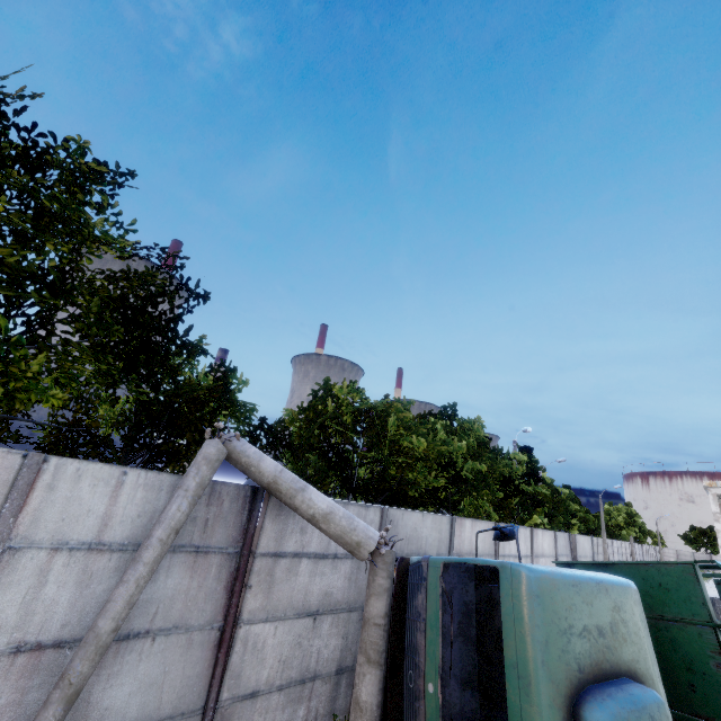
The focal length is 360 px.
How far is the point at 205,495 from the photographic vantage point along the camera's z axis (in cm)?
528

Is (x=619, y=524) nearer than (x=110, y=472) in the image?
No

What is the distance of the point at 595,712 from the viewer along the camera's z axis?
3.49 metres

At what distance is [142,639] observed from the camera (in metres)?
4.47

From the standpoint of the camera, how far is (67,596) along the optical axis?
4.04m

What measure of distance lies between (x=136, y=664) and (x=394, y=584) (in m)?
3.60

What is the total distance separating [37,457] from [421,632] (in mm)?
5250

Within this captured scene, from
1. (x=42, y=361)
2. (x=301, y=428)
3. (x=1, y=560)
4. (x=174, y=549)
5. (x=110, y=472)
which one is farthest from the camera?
(x=301, y=428)

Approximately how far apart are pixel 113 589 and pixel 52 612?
560mm

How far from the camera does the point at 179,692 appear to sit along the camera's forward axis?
4668 mm

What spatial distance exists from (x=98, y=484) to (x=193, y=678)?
2.91m

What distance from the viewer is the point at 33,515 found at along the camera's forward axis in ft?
13.0

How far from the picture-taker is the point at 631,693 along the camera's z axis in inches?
144

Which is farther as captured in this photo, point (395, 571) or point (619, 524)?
point (619, 524)

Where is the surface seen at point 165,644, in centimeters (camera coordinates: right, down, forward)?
(-251, 366, 463)

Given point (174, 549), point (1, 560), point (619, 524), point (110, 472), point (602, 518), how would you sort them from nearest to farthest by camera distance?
1. point (1, 560)
2. point (110, 472)
3. point (174, 549)
4. point (602, 518)
5. point (619, 524)

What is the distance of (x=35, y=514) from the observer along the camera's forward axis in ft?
13.0

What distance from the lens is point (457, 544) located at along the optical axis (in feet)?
31.9

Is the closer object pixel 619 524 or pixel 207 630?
pixel 207 630

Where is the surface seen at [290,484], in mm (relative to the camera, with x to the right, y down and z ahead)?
(-1083, 1914, 5543)

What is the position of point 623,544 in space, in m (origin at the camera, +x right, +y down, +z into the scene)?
(43.14, 30.21, 59.12)

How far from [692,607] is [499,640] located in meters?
2.47

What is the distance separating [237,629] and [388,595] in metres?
2.23
